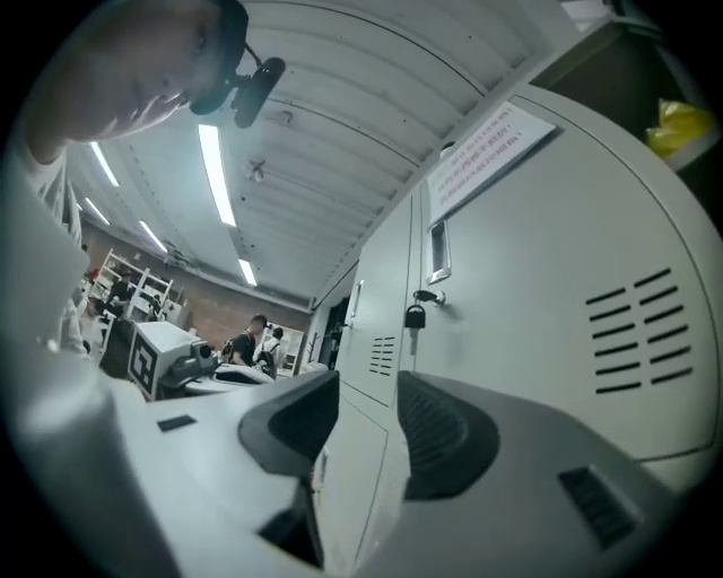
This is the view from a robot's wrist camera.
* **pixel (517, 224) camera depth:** 5.0 inches
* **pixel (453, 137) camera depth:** 34.2 inches
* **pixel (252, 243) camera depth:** 103.5 inches
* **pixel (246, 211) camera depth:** 75.9 inches
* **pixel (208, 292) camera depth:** 144.0 inches
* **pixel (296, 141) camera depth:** 44.0 inches
